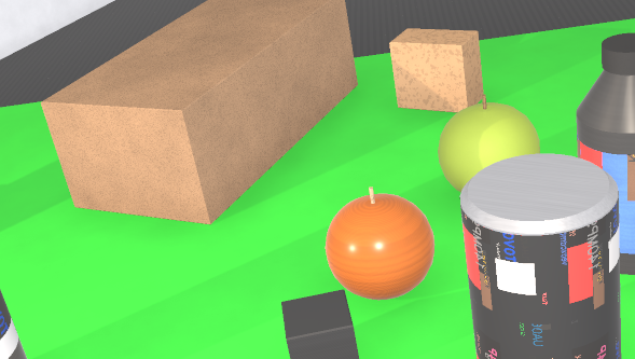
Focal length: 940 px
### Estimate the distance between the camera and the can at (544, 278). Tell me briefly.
Its depth is about 42.7 centimeters.

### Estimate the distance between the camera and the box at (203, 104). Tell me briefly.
Its depth is about 67.4 centimeters.

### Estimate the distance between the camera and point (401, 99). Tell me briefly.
Its depth is about 82.1 centimeters.

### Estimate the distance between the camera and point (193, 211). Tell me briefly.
Its depth is about 69.6 centimeters.

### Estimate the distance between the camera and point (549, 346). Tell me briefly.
Its depth is about 44.5 centimeters.

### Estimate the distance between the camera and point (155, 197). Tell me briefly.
Its depth is about 70.7 centimeters.

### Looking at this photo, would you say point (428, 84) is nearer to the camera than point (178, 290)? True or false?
False.

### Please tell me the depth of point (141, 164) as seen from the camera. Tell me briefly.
Roughly 69.7 centimeters.

